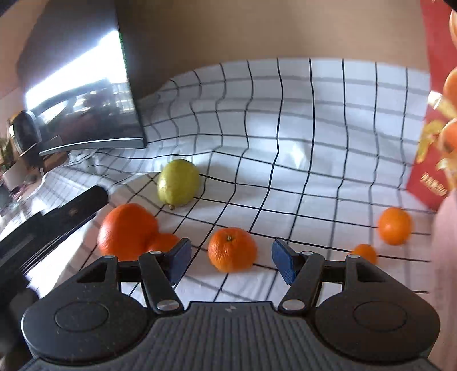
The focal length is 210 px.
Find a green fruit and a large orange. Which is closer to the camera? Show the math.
Green fruit: at (178, 183), depth ≈ 27.6 cm
Large orange: at (232, 249), depth ≈ 18.8 cm
Depths: 18.8 < 27.6
Closer to the camera: large orange
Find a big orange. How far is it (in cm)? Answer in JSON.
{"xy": [394, 222], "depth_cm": 16.8}
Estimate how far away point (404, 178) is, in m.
0.223
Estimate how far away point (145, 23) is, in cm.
28.0
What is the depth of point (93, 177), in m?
0.336
